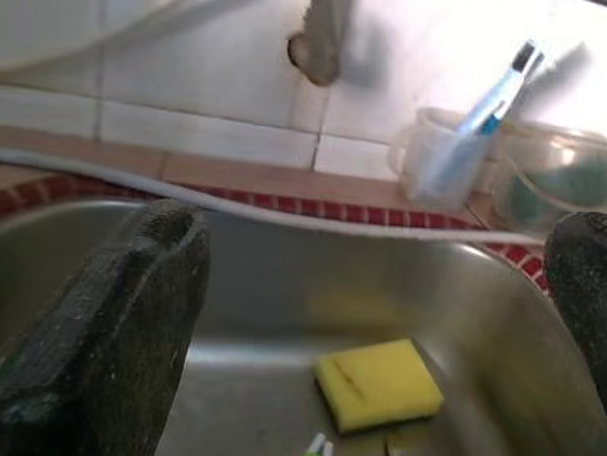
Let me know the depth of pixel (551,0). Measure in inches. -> around 17.7 in
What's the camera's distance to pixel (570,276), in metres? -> around 0.093 m
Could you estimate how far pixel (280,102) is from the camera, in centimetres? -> around 46.2 cm
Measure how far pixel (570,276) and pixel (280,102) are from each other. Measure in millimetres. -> around 394 mm
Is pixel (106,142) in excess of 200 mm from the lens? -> yes
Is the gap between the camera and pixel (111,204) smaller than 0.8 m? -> yes
